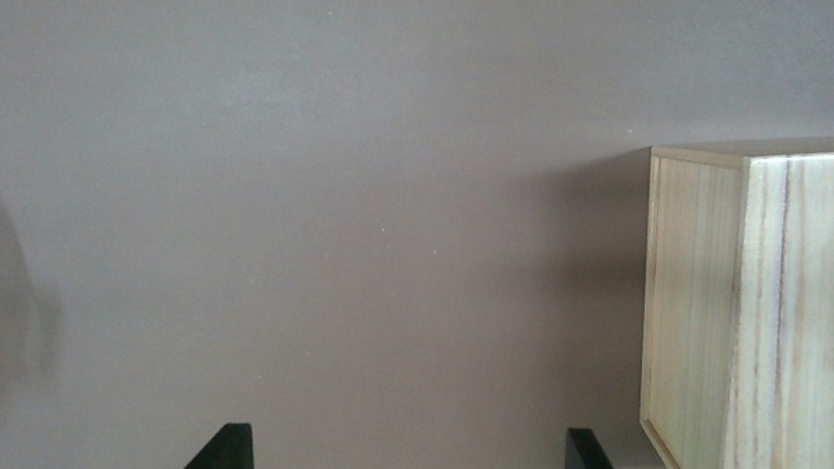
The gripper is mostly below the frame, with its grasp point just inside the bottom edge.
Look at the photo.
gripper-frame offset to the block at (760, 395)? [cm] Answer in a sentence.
Move 27.1 centimetres to the right, 7.4 centimetres down and 26.4 centimetres forward.
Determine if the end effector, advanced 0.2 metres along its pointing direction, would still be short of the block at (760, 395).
Yes
